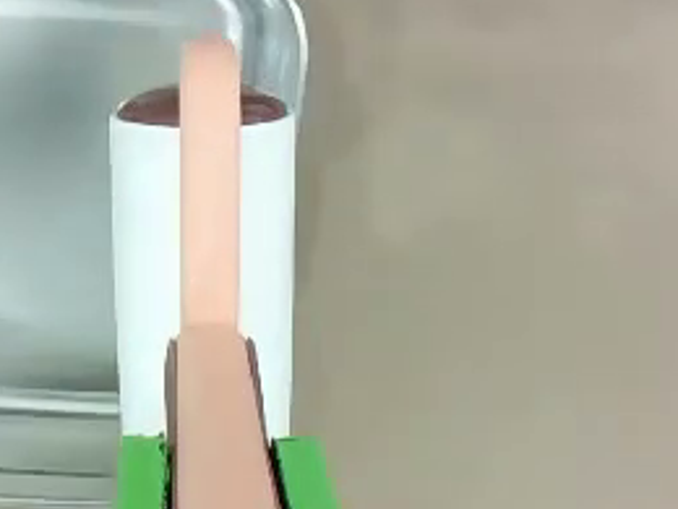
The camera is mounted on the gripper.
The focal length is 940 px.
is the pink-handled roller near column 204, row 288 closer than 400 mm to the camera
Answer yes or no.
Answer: yes
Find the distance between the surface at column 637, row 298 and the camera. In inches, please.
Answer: 15.6 in
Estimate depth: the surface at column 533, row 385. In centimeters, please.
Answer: 39.6 cm
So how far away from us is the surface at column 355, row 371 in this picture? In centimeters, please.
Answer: 37.3 cm
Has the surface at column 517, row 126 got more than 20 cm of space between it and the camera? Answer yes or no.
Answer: yes
